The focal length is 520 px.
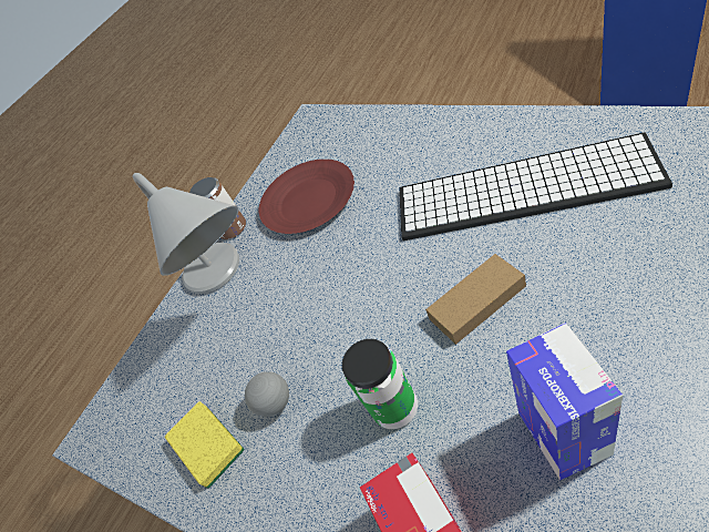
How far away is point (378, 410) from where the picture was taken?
0.674 m

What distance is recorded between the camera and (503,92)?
8.291 ft

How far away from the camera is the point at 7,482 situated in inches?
80.01

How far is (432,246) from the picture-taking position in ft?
2.967

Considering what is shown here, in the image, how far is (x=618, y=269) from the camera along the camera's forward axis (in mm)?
766

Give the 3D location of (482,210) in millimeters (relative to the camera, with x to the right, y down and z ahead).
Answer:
(220, -96, 897)

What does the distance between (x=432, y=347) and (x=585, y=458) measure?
259mm

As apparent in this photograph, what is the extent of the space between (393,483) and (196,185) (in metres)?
0.695

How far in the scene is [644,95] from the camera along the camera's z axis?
2.067m

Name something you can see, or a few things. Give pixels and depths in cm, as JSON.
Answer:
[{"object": "plate", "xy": [306, 196], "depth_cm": 108.9}, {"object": "box", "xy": [565, 400], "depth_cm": 50.9}, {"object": "keyboard", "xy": [533, 186], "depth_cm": 89.6}]

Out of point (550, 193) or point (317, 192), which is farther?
point (317, 192)

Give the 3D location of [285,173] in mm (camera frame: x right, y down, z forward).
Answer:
(-151, -201, 1137)

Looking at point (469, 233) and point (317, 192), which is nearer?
point (469, 233)

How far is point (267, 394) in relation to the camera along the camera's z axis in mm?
755

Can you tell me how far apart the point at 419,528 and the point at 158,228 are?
19.67 inches

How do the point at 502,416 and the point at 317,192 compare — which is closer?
the point at 502,416

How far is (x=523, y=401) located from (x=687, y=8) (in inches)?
70.86

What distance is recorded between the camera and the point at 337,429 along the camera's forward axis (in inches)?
29.64
